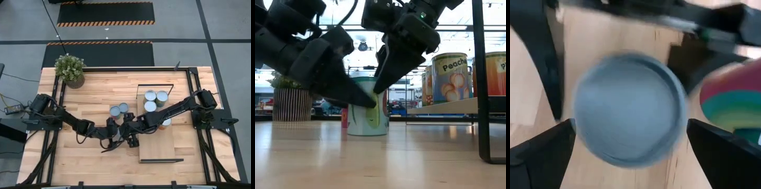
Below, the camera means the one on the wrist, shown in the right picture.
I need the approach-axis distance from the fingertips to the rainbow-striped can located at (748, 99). Looks like 3.0 cm.
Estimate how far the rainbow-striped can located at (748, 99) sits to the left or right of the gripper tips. I'd say 9.4 cm right.
